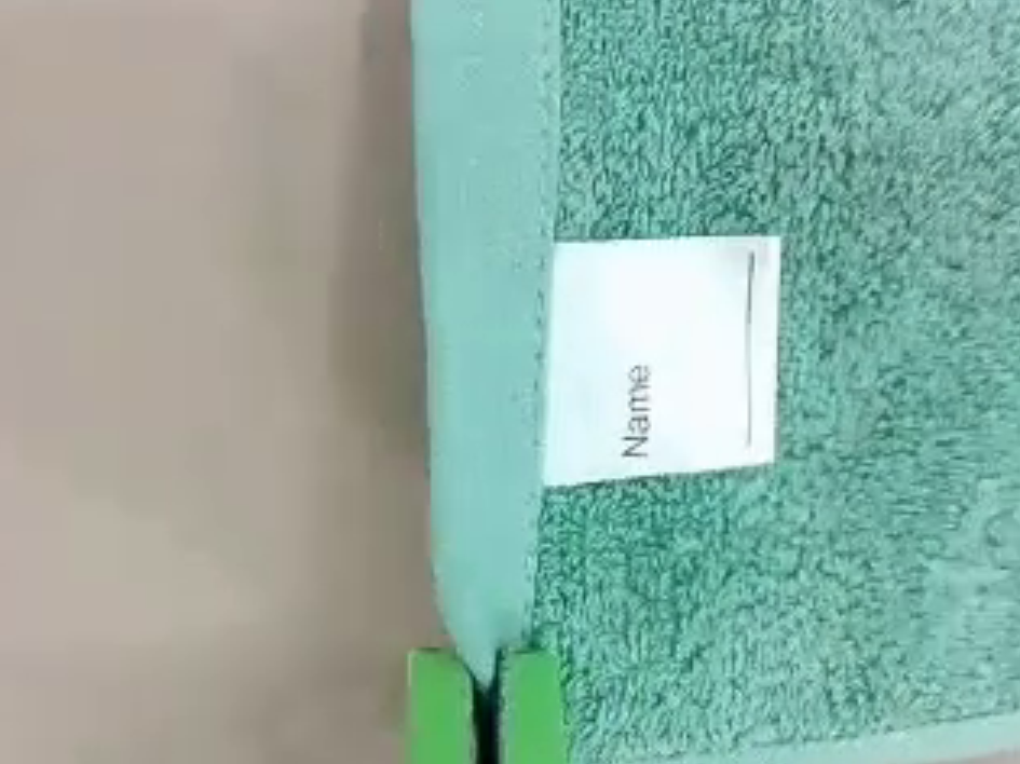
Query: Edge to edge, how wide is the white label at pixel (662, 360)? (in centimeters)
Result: 3.1 centimeters.
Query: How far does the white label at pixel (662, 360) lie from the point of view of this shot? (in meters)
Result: 0.152 meters.
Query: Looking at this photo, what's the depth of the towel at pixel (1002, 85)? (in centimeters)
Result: 14.4 centimeters.
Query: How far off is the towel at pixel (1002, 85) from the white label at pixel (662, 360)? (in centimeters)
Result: 6.0 centimeters.
